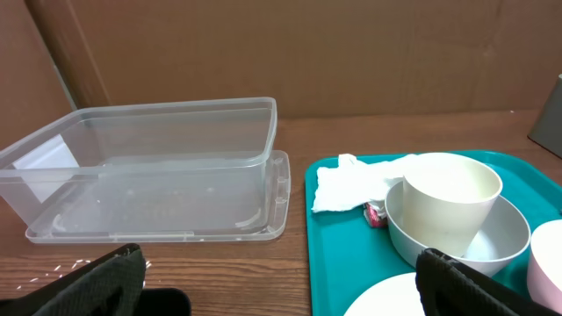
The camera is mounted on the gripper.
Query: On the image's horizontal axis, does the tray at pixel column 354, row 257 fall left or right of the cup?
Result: Left.
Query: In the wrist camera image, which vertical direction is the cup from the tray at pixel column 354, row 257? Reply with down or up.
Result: Up.
